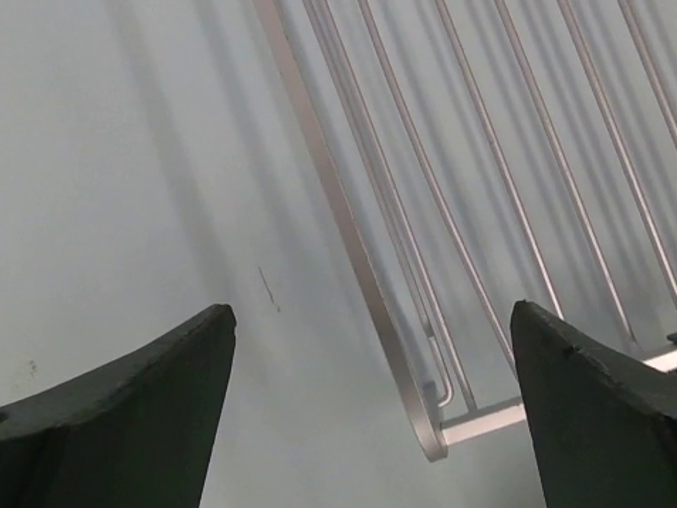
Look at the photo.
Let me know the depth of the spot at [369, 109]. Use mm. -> 272 mm.
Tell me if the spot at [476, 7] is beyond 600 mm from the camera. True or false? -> False.
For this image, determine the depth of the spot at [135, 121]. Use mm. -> 292 mm.
